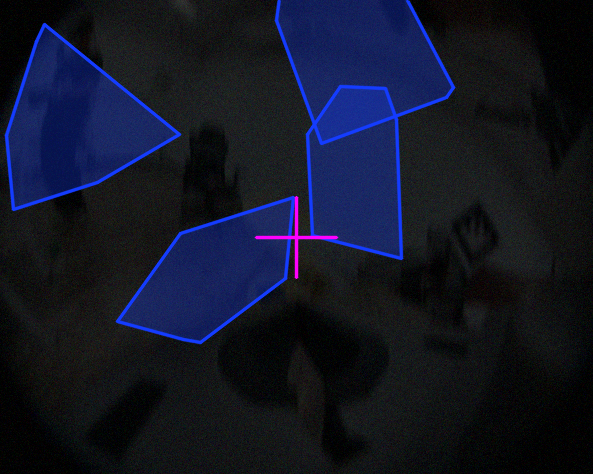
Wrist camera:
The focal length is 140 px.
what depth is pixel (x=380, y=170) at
~148 cm.
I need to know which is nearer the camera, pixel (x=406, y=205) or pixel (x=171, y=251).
Pixel (x=171, y=251).
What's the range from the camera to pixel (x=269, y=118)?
~169 cm.
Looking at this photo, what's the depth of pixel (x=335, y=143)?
~155 cm.
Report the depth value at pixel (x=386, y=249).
~171 cm.
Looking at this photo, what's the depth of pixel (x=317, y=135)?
~159 cm.
